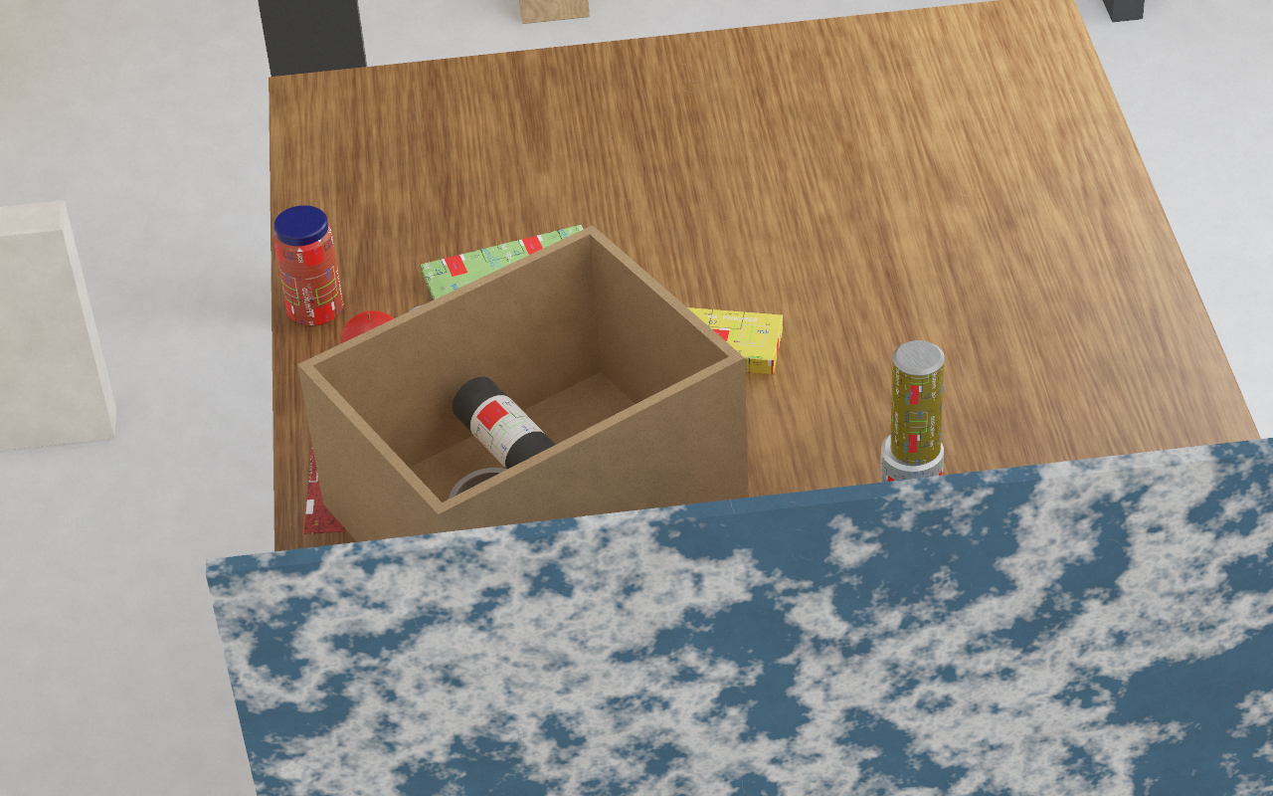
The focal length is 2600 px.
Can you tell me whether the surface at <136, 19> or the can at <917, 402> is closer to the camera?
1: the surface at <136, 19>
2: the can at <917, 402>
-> 2
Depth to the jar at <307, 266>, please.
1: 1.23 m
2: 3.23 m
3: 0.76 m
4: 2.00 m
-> 2
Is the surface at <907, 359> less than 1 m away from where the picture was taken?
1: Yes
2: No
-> 2
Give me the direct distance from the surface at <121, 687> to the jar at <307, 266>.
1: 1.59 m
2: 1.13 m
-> 2
